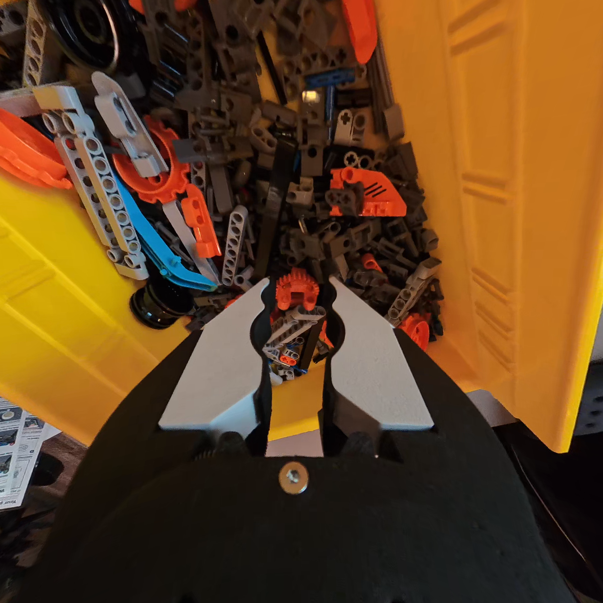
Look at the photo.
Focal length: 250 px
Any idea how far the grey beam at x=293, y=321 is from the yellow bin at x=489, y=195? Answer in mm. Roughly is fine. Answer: 125mm
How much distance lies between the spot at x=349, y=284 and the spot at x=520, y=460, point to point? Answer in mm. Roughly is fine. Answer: 388mm
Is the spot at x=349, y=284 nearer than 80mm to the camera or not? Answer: no
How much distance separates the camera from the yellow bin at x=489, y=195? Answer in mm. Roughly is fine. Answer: 95mm
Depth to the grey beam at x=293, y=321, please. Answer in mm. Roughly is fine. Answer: 178mm
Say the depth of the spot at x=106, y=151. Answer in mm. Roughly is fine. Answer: 122mm
